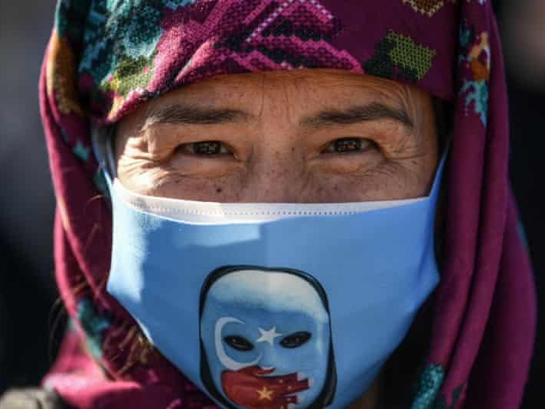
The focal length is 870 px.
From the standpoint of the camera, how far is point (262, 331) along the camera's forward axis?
204cm

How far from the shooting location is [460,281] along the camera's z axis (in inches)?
89.1

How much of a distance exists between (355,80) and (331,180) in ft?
0.83

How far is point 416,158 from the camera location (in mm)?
2280

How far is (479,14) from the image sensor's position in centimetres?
225

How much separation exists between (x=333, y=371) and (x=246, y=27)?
2.83ft

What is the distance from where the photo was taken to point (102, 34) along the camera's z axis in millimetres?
2322

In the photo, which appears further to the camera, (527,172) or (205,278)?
(527,172)

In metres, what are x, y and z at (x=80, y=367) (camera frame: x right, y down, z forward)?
(-0.59, 0.50, 2.67)

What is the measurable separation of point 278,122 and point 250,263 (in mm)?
349

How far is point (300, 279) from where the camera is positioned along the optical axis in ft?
6.70

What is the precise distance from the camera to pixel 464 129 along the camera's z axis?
7.51 feet

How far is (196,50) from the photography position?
2.10m

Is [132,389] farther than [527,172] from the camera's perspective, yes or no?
No

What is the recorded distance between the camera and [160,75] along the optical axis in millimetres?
2139

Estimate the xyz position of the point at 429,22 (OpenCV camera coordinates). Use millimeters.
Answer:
(398, -462, 2208)

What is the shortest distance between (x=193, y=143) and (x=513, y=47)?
3.61 m

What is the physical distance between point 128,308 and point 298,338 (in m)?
0.49

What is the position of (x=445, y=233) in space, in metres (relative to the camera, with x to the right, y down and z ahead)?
(0.47, 0.08, 2.35)

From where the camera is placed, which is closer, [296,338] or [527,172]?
[296,338]

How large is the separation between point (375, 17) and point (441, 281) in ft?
2.35
